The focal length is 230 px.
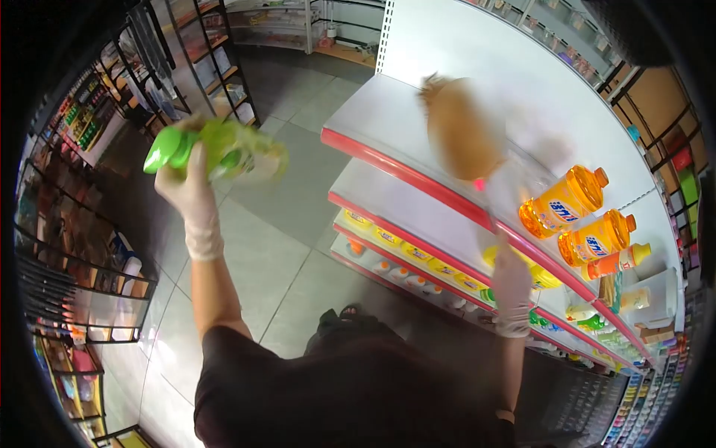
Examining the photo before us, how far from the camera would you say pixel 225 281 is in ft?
0.952

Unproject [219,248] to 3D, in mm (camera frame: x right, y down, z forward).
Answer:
(-198, 26, 267)

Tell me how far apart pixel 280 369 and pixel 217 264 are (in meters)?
0.161

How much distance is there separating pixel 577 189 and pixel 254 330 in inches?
60.40

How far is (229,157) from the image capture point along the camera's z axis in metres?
0.195

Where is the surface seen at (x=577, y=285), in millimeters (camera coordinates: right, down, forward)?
(566, 150, 399)

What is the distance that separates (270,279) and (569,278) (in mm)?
1406

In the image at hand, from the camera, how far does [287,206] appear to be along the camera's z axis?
1.458 m

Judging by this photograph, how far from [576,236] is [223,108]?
5.976ft

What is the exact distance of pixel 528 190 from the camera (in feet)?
1.480

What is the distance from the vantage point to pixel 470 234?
657 millimetres

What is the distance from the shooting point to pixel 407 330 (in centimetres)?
142.2

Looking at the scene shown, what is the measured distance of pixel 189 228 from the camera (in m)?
0.224

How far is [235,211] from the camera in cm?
137.9

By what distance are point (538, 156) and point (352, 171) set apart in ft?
1.942

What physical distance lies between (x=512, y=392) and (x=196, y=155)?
52.4 cm

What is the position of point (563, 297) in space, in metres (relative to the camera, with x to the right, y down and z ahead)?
(0.850, 0.292, 0.670)

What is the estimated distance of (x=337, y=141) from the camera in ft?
1.485
